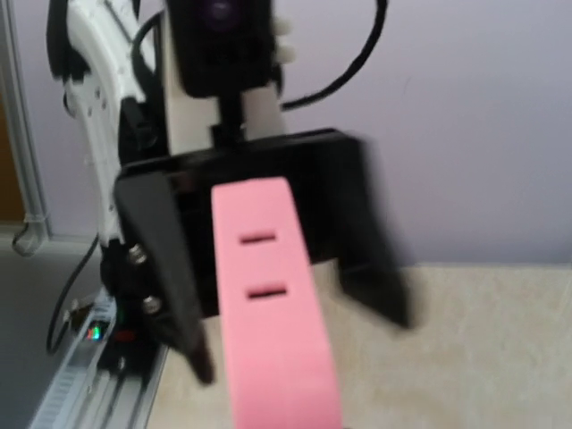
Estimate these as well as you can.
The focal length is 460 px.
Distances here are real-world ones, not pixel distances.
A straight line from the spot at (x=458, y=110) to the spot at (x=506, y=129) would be 9.1 cm long.
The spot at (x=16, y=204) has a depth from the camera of 77.2 cm.
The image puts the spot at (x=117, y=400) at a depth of 48.6 cm.
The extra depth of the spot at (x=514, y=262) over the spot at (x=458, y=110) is 13.5 cm.
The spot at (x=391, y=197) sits 74.7 cm from the camera.
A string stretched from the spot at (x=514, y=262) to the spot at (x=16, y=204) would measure 93.9 cm.
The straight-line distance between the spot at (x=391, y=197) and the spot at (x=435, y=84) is 19.7 cm.
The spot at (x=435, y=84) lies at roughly 65.5 cm from the camera.
